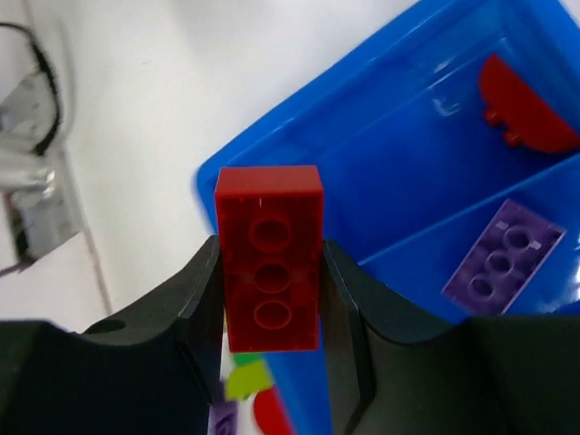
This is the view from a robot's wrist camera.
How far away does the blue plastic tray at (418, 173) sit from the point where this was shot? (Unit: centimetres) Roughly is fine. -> 27
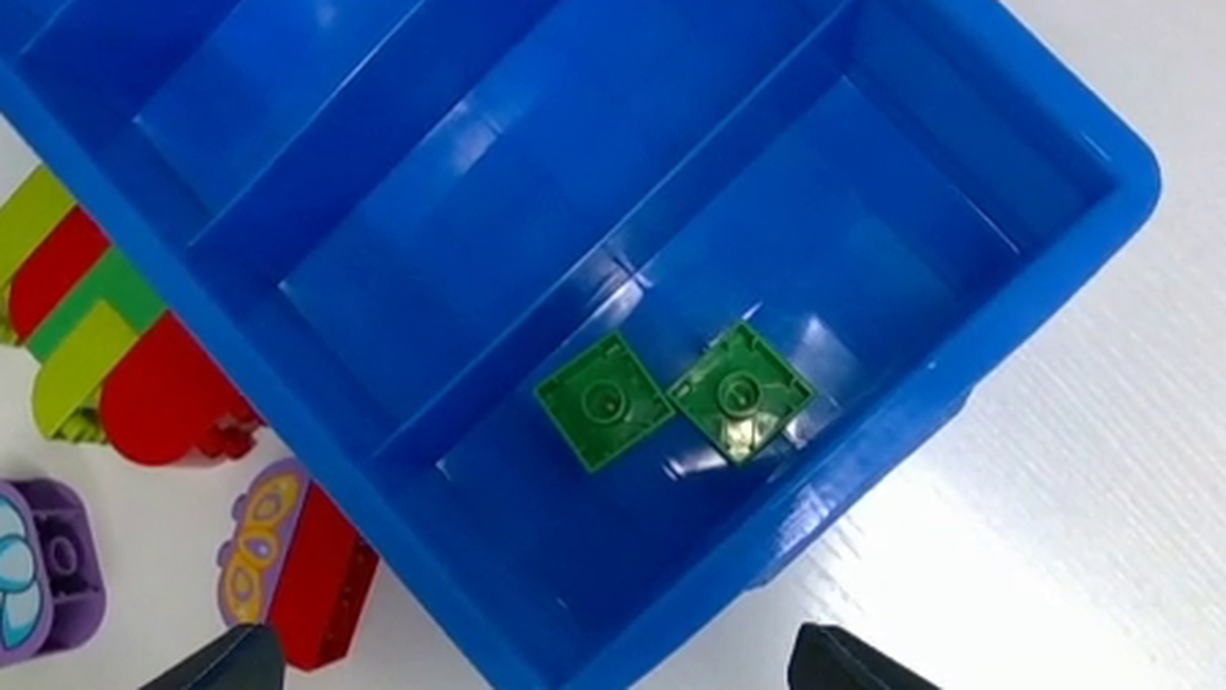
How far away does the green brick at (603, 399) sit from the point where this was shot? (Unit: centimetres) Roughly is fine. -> 33
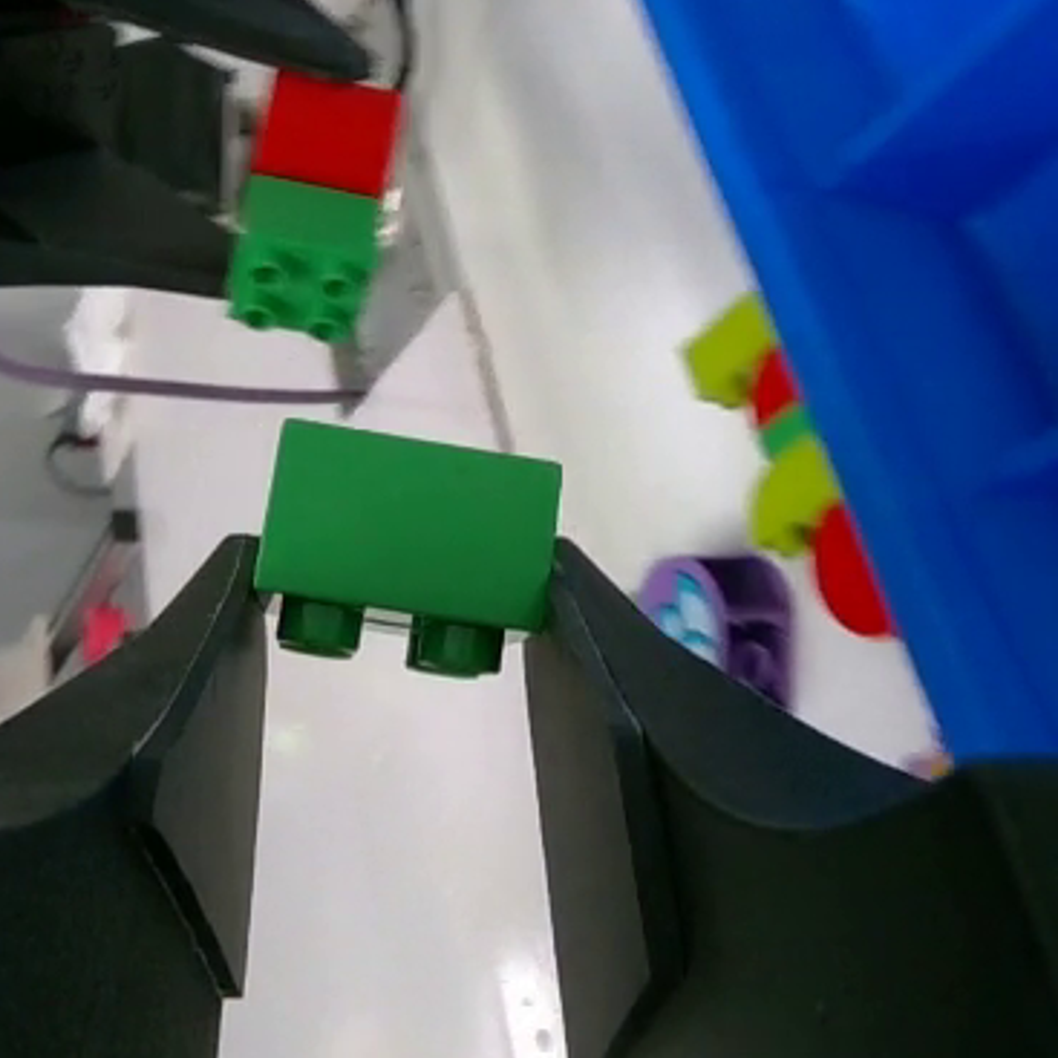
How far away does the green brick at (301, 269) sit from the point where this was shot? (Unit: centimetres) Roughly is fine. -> 26
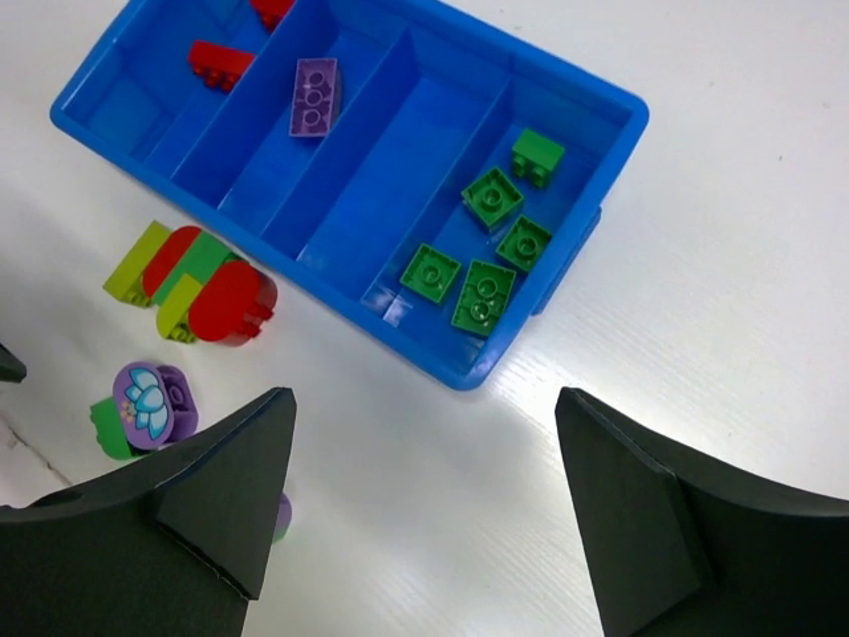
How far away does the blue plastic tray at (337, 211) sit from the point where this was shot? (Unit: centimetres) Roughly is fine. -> 40
